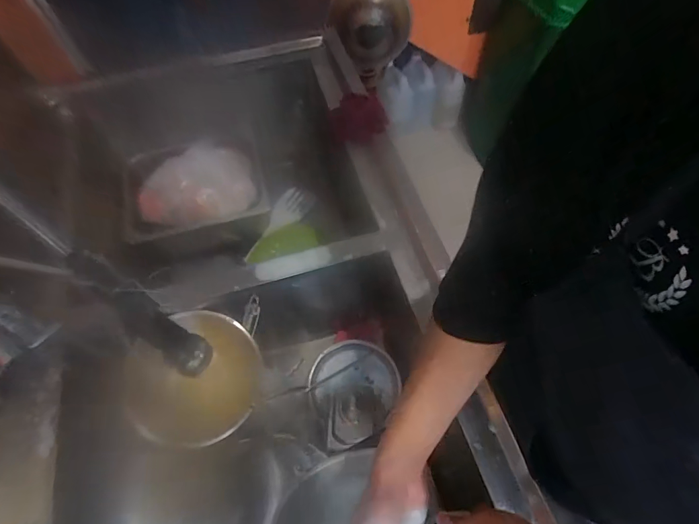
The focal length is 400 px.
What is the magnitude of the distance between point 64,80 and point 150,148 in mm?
189

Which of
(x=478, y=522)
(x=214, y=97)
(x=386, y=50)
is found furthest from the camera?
(x=386, y=50)

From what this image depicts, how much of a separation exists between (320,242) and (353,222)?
0.116m

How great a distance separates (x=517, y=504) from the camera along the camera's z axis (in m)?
0.475

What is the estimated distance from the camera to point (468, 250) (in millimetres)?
373

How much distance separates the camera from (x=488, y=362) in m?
0.408

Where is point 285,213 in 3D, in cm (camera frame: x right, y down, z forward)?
(-16.4, -12.3, 101.7)

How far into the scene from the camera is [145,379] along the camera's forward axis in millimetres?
554

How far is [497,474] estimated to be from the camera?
493mm

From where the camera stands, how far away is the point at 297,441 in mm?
708

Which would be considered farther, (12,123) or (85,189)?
(85,189)

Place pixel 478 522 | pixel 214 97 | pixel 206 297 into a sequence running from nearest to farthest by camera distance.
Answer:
pixel 478 522 → pixel 206 297 → pixel 214 97

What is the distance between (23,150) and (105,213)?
0.183 metres

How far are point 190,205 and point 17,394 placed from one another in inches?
18.56

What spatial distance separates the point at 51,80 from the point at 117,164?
18.8cm

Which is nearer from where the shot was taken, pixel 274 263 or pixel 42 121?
pixel 274 263

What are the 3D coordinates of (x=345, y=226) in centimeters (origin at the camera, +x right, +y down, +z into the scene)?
(-1.2, -10.2, 113.0)

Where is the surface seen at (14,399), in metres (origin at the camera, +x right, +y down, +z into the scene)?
(-0.449, 0.184, 0.532)

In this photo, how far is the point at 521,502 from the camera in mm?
475

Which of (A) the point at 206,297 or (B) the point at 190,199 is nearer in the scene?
(A) the point at 206,297

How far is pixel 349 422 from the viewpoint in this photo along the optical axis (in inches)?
29.55

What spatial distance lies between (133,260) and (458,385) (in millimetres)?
811

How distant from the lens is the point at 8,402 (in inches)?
20.79
